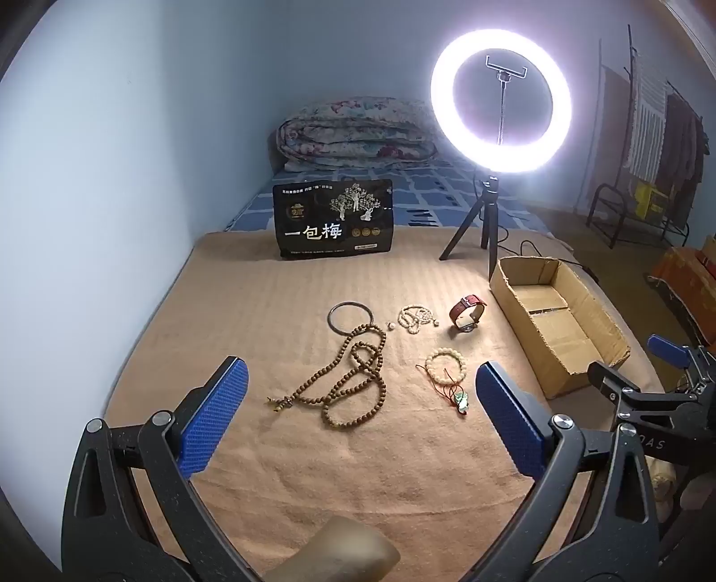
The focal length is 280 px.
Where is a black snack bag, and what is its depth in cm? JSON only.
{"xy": [319, 219], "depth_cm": 52.7}
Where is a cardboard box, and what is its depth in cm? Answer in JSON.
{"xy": [563, 328], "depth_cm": 38.4}
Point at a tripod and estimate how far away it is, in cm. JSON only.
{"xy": [488, 198], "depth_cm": 46.1}
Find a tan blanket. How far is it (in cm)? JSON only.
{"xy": [426, 473], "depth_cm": 23.8}
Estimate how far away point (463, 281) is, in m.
0.502
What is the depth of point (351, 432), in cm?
28.3
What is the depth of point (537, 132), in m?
0.358
